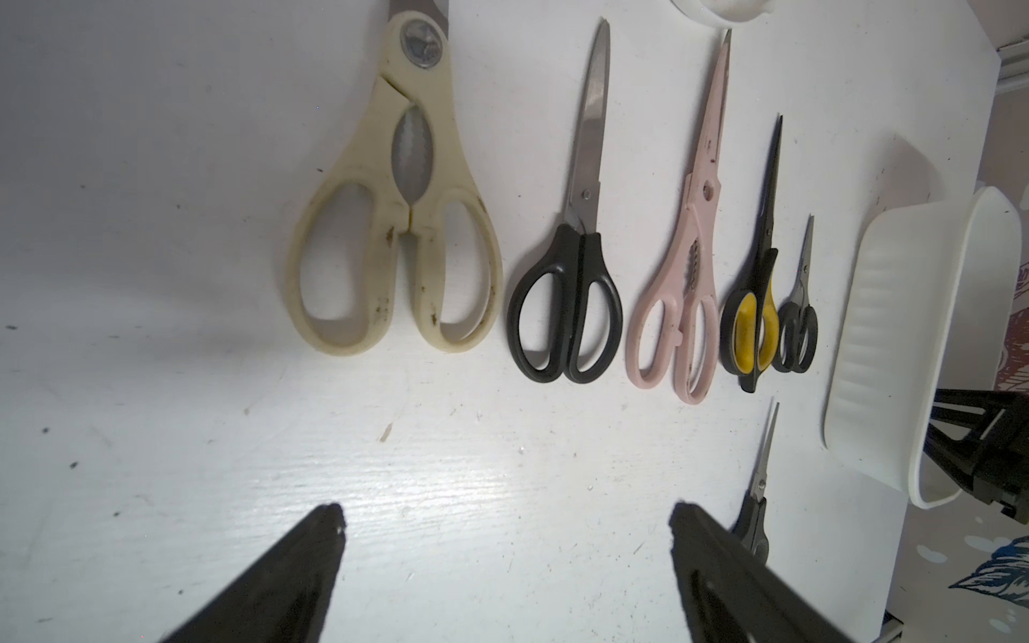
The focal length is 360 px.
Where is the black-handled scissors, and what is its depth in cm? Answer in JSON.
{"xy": [798, 320], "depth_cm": 28.6}
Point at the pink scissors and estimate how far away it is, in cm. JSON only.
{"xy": [684, 291], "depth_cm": 22.7}
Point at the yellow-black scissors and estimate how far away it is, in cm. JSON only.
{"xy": [748, 344], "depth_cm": 24.9}
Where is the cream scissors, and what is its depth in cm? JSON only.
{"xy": [412, 81], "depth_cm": 13.4}
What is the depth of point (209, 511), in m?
0.130
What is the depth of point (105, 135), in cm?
10.8
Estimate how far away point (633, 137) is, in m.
0.198
